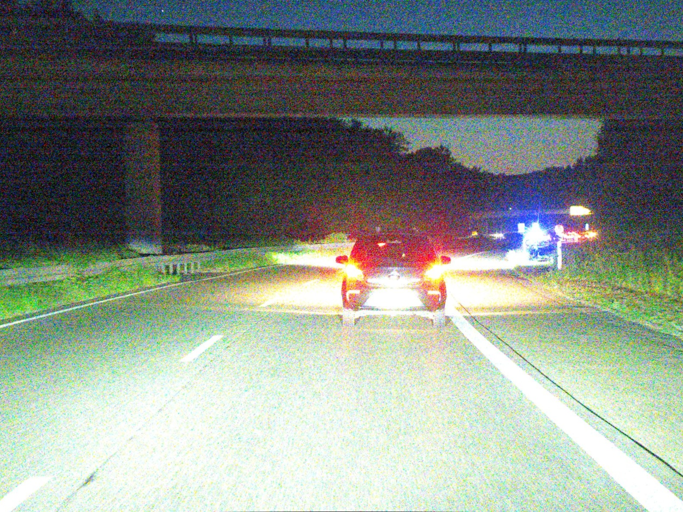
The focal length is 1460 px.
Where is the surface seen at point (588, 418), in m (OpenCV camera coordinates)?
(2.01, 1.32, 11.93)

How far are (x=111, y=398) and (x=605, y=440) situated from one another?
4609mm

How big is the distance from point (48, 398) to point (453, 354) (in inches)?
243

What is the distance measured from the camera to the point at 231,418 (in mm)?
11748

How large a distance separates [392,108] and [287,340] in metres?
29.5

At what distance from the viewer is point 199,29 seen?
44.4m

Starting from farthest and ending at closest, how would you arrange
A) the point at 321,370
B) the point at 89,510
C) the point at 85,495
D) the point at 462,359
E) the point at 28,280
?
the point at 28,280
the point at 462,359
the point at 321,370
the point at 85,495
the point at 89,510

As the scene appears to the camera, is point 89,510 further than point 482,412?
No

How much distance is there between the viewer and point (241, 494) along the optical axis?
333 inches

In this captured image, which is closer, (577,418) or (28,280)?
(577,418)

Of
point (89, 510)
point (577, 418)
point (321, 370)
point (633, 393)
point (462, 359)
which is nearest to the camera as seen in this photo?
point (89, 510)

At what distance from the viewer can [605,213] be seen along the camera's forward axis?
214 ft

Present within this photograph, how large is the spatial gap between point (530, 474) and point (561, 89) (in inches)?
1675

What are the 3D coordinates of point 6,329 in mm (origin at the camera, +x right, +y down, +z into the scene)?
(-4899, 1067, 21352)

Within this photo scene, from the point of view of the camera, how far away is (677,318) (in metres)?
23.7

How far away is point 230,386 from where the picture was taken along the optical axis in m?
14.0

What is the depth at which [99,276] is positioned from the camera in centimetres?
3457

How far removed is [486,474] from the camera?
9166 mm

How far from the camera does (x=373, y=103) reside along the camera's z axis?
48052 mm

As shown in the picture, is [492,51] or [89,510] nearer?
[89,510]

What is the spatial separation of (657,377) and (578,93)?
120 ft

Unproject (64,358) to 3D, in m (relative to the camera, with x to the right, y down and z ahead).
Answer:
(-3.17, 1.17, 16.76)

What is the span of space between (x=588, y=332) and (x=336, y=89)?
26.6 metres
